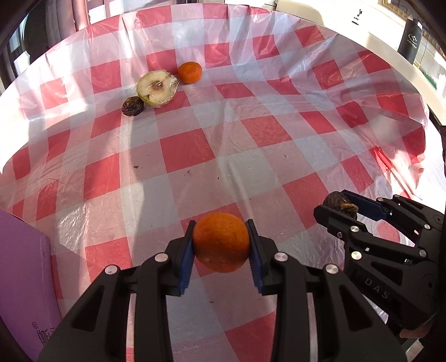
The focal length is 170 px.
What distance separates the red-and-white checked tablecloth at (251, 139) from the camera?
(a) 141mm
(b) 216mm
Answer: b
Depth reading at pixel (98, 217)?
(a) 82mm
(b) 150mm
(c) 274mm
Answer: b
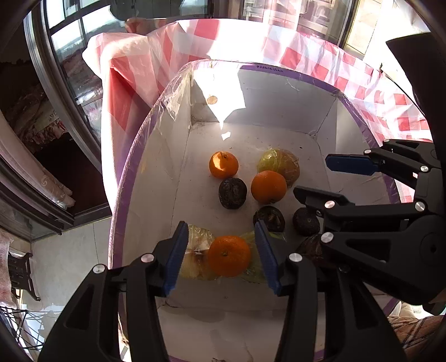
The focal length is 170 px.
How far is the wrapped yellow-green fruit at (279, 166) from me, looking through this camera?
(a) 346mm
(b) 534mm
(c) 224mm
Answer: c
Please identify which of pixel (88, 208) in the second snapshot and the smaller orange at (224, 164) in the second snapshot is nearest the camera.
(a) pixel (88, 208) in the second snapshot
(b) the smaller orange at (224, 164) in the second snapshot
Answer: b
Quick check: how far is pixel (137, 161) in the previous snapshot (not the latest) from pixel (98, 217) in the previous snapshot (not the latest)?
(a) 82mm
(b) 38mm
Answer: a
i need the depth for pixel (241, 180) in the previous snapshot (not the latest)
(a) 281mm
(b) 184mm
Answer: b
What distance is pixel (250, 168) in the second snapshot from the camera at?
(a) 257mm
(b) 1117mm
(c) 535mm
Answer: a
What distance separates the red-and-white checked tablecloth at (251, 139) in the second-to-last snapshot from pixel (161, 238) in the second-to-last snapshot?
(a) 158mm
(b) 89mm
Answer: a
